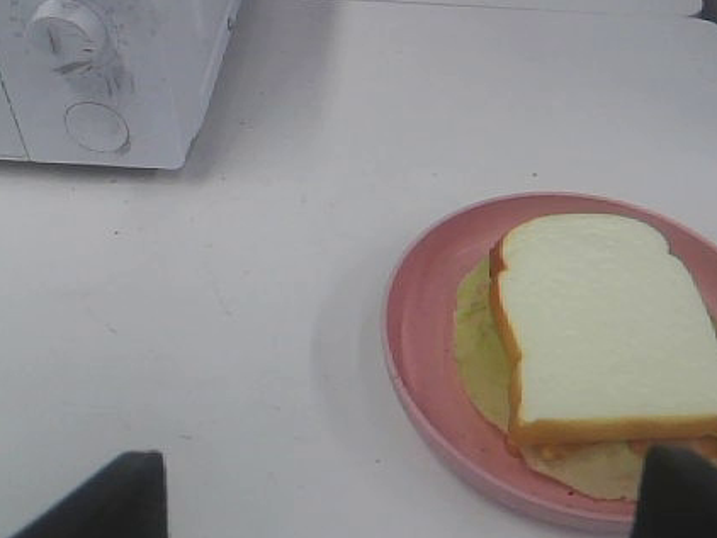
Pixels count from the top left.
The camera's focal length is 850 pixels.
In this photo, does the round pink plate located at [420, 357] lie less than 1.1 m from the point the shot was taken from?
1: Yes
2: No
1
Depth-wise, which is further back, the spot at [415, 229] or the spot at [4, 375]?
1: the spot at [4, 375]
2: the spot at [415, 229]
2
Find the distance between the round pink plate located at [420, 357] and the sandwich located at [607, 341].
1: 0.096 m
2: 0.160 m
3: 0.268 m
1
